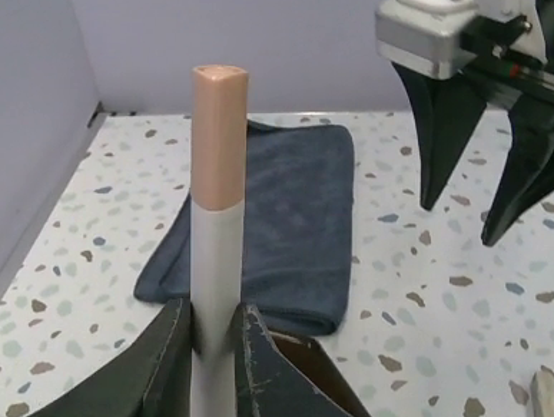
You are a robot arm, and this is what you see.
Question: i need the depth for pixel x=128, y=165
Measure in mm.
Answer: about 688 mm

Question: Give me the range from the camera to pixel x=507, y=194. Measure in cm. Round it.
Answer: about 33 cm

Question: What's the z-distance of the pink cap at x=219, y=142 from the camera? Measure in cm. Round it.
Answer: about 12 cm

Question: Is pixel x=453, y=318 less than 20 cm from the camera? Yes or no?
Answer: no

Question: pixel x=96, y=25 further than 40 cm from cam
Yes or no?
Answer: yes

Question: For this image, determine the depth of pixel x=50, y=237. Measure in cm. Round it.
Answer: about 59 cm

